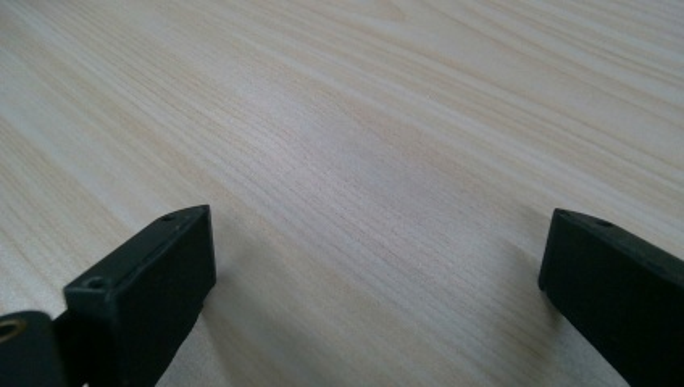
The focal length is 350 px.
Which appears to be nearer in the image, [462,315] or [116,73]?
[462,315]

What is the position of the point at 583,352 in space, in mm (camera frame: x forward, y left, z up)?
(91, -63, -42)

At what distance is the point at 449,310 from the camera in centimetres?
9.6

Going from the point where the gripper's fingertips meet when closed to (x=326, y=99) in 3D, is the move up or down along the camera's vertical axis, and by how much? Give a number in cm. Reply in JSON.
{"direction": "up", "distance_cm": 4.1}

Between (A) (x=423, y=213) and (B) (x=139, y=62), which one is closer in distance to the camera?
(A) (x=423, y=213)

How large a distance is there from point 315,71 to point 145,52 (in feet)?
0.230

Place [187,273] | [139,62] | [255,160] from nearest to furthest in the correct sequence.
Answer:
1. [187,273]
2. [255,160]
3. [139,62]

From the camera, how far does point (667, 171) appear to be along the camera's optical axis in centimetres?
11.5

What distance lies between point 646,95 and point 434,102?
0.079 meters

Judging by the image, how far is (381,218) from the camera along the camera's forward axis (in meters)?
0.108

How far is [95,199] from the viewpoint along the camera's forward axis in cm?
11.1

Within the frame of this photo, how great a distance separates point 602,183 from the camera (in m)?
0.114

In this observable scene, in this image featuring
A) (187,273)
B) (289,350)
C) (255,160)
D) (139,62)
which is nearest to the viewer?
(187,273)

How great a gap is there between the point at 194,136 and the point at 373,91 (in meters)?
0.067

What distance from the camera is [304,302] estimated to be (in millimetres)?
97

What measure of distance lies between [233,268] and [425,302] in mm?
55

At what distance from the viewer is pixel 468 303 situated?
0.316ft

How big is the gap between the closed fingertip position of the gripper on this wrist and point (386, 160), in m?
0.019

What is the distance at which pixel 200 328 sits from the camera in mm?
94

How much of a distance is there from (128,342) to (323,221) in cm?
6.2

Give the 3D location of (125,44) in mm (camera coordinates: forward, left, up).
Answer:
(144, 89, 62)

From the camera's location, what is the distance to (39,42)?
0.474 ft

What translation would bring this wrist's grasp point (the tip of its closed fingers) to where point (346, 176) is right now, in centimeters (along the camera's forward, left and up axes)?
(0.3, 0.7, 1.2)

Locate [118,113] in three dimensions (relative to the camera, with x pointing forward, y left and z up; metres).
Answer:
(0.127, 0.081, 0.029)

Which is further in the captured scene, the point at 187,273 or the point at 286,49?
the point at 286,49

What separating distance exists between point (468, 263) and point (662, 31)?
0.456 ft

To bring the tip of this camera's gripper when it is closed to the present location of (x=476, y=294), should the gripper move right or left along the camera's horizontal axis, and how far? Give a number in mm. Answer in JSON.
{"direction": "right", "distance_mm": 29}
